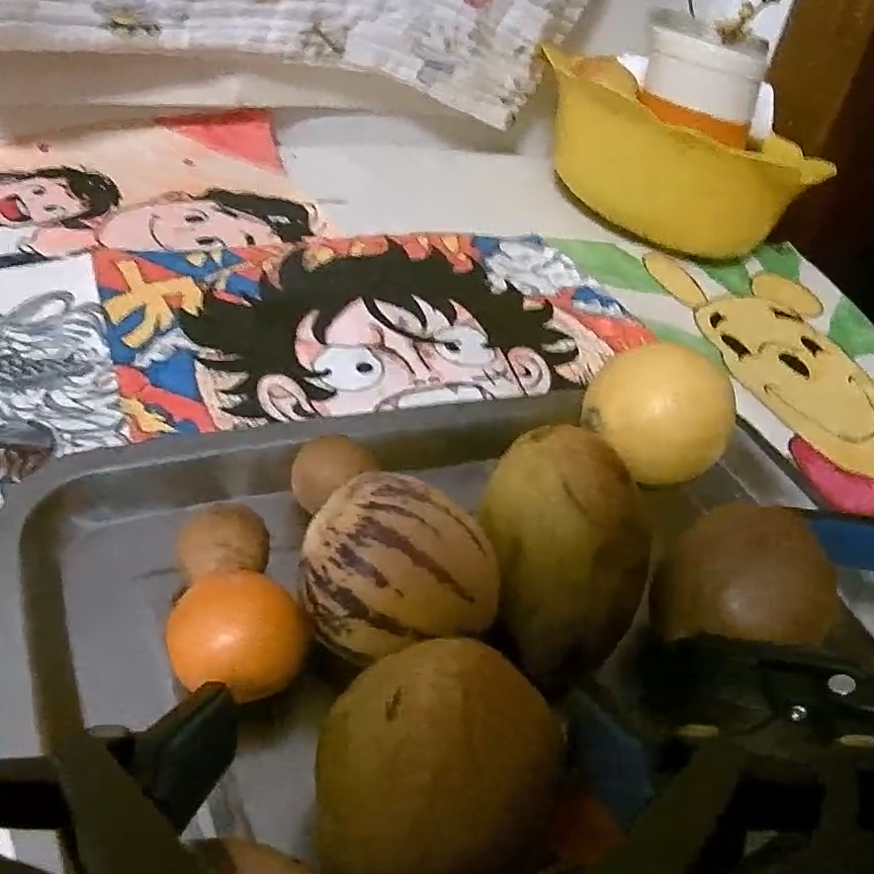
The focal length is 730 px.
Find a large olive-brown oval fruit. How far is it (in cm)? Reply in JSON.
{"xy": [436, 772], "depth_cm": 12.5}
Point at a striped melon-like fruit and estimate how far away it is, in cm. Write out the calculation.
Pixel: (397, 567)
Edge pixels: (300, 585), (486, 537)
Span in the image = sqrt((486 - 300)^2 + (585 - 537)^2) = 192 px
True span: about 4.8 cm
Distance = focal length * true span / span in the image = 730 * 4.8 / 192 = 18.2 cm
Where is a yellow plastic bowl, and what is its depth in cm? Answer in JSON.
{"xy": [683, 192], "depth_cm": 40.1}
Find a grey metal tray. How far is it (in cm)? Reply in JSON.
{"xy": [79, 553], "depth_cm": 20.5}
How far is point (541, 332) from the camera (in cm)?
34.9
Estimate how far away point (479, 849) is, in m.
0.122
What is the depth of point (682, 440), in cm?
25.0
